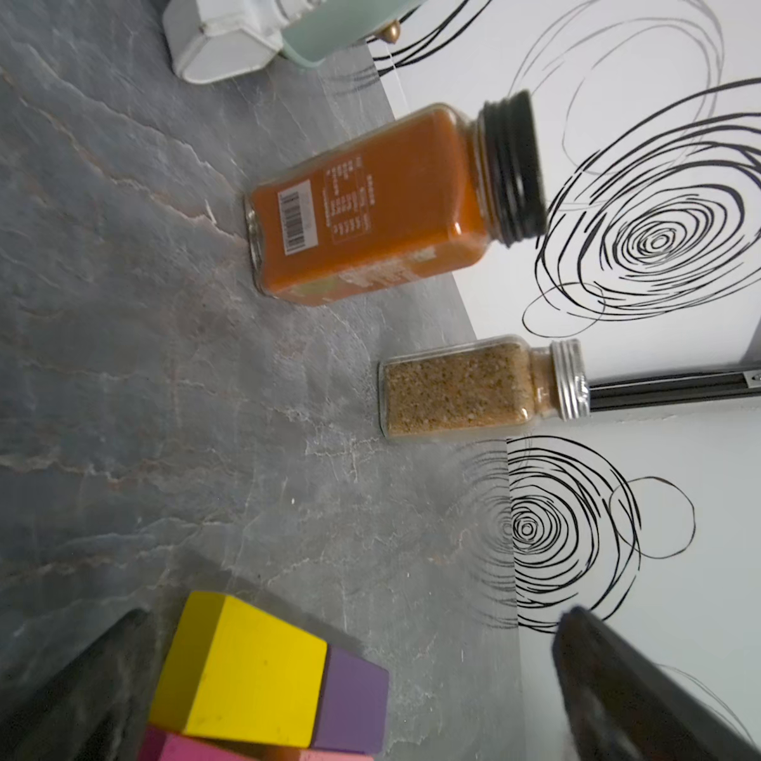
Operator: What is the yellow brick near (241, 675)'s position relative to the fingertips, in the tool frame?
A. left 0.031 meters, down 0.033 meters, forward 0.009 meters
B. right 0.031 meters, down 0.033 meters, forward 0.009 meters
C. right 0.031 meters, up 0.033 meters, forward 0.009 meters
D. left 0.031 meters, up 0.033 meters, forward 0.009 meters
Robot: A. left 0.031 meters, down 0.033 meters, forward 0.009 meters
